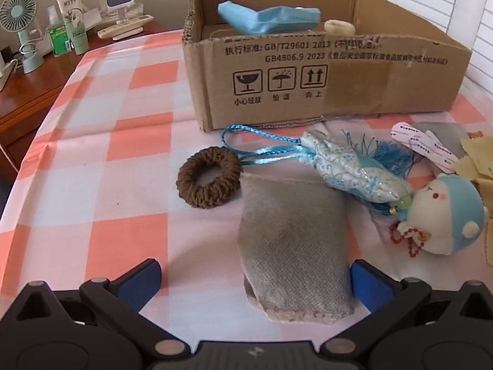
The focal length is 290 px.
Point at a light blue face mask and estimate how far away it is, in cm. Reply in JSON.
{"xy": [266, 17], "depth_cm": 22.7}
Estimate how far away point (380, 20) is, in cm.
32.7
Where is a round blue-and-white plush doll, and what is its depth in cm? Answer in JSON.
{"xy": [449, 216], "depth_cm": 12.7}
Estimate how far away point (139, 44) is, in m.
0.364
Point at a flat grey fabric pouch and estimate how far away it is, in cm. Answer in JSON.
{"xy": [293, 239], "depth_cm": 14.6}
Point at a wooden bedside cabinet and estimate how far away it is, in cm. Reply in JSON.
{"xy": [28, 88], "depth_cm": 43.9}
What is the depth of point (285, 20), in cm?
23.8
